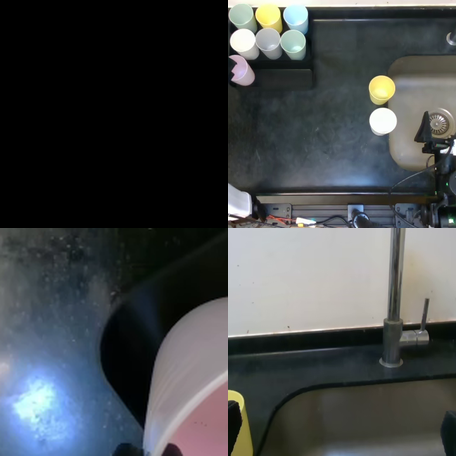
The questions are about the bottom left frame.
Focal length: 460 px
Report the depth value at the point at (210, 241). About 181 millimeters.
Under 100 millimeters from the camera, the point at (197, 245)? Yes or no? No.
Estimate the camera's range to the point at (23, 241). About 174 millimeters.
